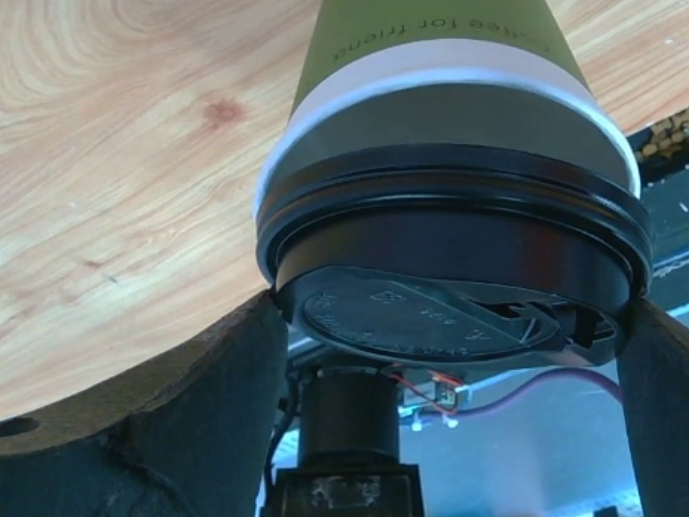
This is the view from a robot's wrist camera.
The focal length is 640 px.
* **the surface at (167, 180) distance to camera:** 0.302 m.
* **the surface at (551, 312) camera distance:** 0.117 m.
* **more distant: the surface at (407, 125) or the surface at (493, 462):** The surface at (493, 462).
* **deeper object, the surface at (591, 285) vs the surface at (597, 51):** The surface at (597, 51).
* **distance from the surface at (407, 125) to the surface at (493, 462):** 0.541 m.
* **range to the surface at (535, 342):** 0.129 m.
